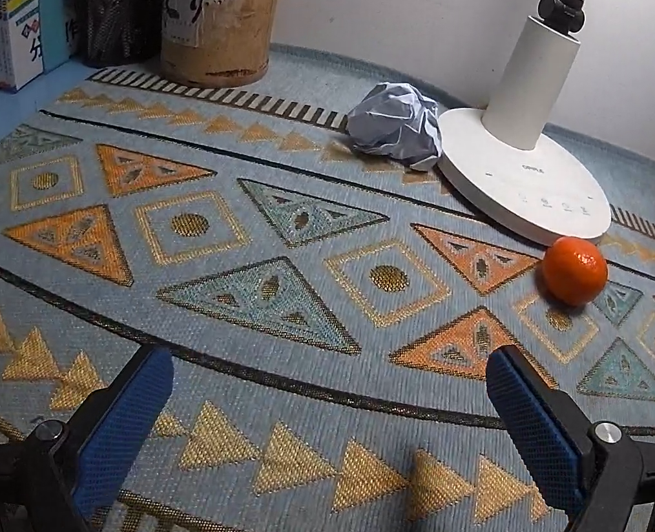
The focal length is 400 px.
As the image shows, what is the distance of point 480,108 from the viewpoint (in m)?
0.34

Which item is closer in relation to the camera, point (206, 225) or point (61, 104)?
point (206, 225)

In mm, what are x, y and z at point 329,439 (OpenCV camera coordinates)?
(1, 62, 133)

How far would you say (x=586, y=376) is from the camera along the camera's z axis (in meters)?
0.17

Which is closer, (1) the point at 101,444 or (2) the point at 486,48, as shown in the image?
(1) the point at 101,444

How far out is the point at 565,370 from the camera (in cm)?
16.9

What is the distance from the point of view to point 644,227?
0.28 m

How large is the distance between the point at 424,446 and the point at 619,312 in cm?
16.7

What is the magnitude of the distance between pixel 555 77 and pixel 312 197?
0.20m

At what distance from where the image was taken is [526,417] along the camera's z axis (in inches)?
3.39

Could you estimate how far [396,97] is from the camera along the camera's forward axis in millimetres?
224

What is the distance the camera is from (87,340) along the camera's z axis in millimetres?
135

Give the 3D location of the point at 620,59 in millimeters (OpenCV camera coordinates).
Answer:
(283, -190, 264)

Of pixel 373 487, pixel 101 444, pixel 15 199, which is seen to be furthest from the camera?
pixel 15 199

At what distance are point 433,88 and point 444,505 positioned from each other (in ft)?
1.10

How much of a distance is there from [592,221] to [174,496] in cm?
28.7

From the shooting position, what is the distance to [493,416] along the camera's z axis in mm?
148

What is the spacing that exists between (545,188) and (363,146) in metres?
0.13

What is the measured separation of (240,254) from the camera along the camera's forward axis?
0.594ft

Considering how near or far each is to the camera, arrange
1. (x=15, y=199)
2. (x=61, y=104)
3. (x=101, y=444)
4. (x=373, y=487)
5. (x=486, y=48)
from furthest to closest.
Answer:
(x=486, y=48) → (x=61, y=104) → (x=15, y=199) → (x=373, y=487) → (x=101, y=444)

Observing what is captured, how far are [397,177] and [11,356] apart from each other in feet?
0.76

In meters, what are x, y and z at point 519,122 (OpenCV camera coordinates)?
(0.148, -0.108, 0.265)
